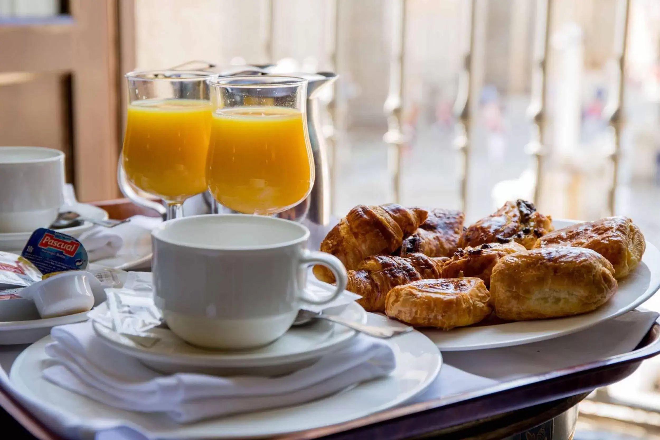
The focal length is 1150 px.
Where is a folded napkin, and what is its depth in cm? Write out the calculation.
Pixel: (201, 390)
Endpoints: (43, 372), (386, 374)
Span in pixels = sqrt((386 - 43)^2 + (374 - 372)^2) = 343 px
Physical span ≈ 19.2 cm
Depth = focal length * physical span / span in pixels = 1150 * 19.2 / 343 = 64.4 cm
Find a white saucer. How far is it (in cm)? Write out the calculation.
Pixel: (239, 361)
Endpoints: (107, 344), (354, 336)
Span in pixels = sqrt((354 - 107)^2 + (344 - 336)^2) = 247 px
Physical span ≈ 14.0 cm
Depth = focal length * physical span / span in pixels = 1150 * 14.0 / 247 = 65.2 cm
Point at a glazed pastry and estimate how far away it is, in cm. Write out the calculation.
Pixel: (551, 283)
Endpoints: (490, 291), (613, 276)
Span in pixels = sqrt((613 - 490)^2 + (291 - 276)^2) = 124 px
Physical span ≈ 8.2 cm
Depth = focal length * physical span / span in pixels = 1150 * 8.2 / 124 = 76.0 cm
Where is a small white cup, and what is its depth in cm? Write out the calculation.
Pixel: (234, 277)
Endpoints: (154, 279), (345, 274)
Span in pixels = sqrt((345 - 154)^2 + (279 - 274)^2) = 191 px
Physical span ≈ 10.8 cm
Depth = focal length * physical span / span in pixels = 1150 * 10.8 / 191 = 65.0 cm
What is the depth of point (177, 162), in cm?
92.3
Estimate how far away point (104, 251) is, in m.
0.935
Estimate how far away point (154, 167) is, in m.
0.921
